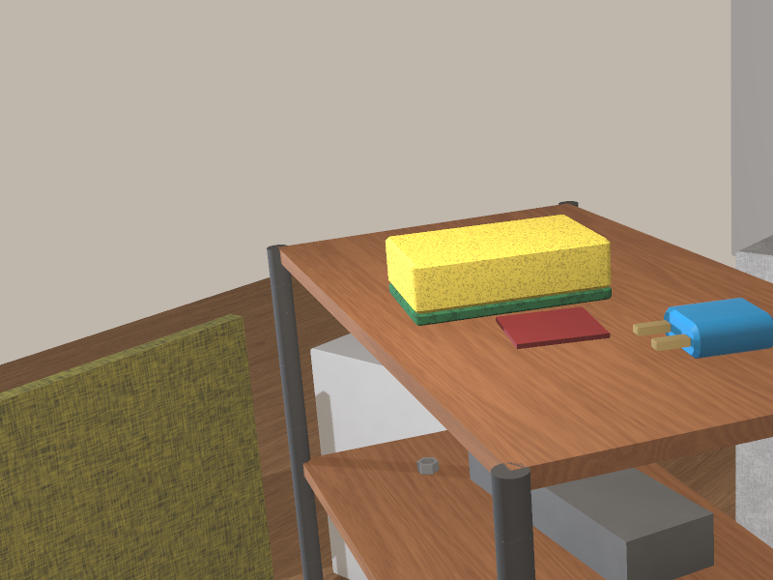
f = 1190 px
What's the range from the camera to the sponge at (498, 269)? 60.6 centimetres
Which lies at a shorter distance from the camera: the block at (621, 524) or the nut at (427, 465)? The block
How long would a straight line from the block at (621, 524) to pixel (177, 342) be? 66.5 centimetres
How far off is the tile at (551, 328) from whoever took this picture? 57.8 centimetres
